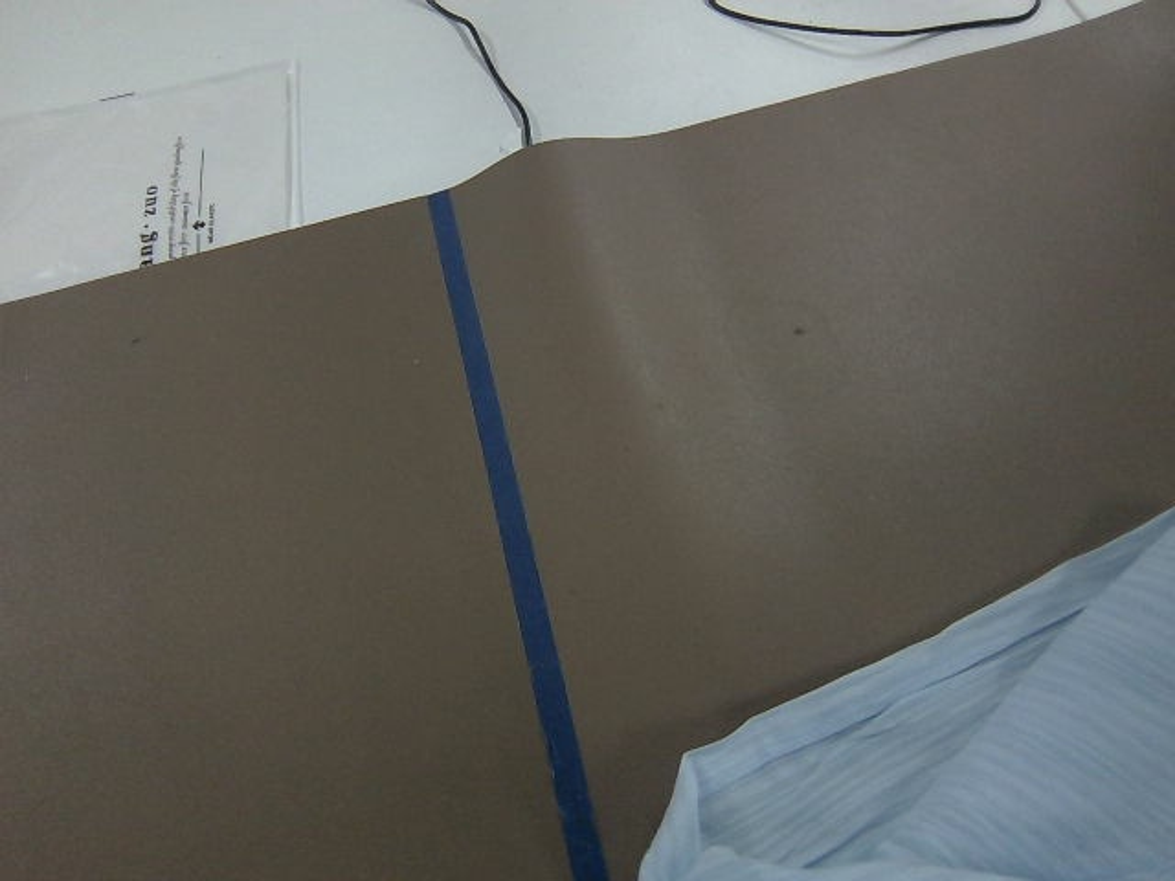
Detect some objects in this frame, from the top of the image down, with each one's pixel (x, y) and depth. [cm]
- clear plastic bag: [109, 186]; 54.3 cm
- light blue striped cloth: [1032, 736]; 25.0 cm

